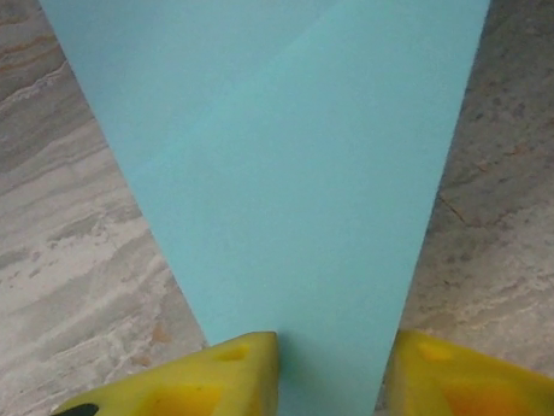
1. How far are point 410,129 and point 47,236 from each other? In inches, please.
4 in
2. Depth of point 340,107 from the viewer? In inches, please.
4 in
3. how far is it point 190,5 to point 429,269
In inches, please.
3 in
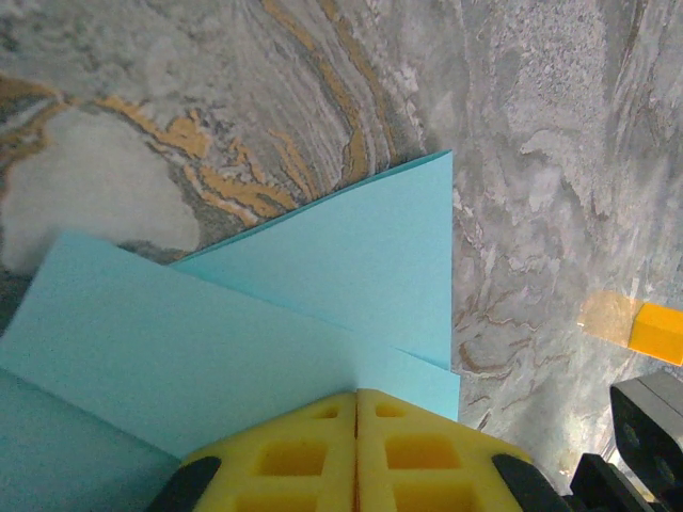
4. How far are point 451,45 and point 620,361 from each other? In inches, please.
15 in
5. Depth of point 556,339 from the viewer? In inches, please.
8 in
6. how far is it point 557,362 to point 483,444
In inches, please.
7 in
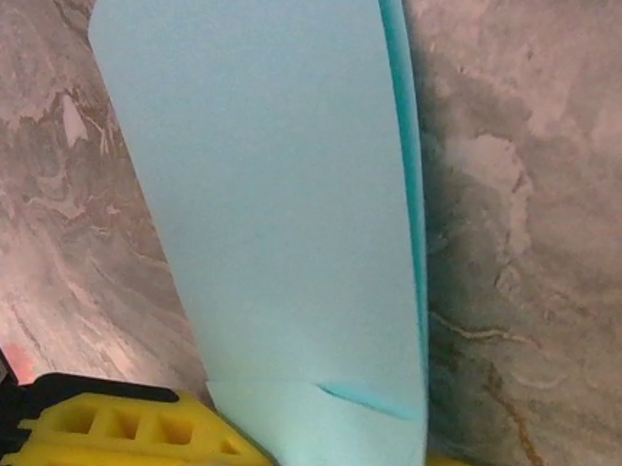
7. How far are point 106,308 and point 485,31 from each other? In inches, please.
7 in
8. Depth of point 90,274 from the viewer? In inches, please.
9 in
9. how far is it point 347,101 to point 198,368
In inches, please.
4 in
